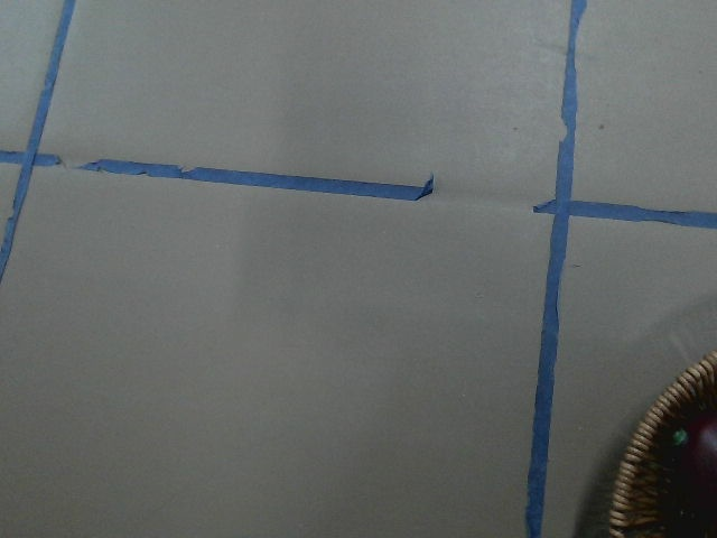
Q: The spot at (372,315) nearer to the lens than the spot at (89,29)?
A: yes
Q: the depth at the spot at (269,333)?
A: about 34.8 cm
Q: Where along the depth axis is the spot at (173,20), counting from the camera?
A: about 40.7 cm
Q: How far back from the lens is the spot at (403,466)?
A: about 32.0 cm
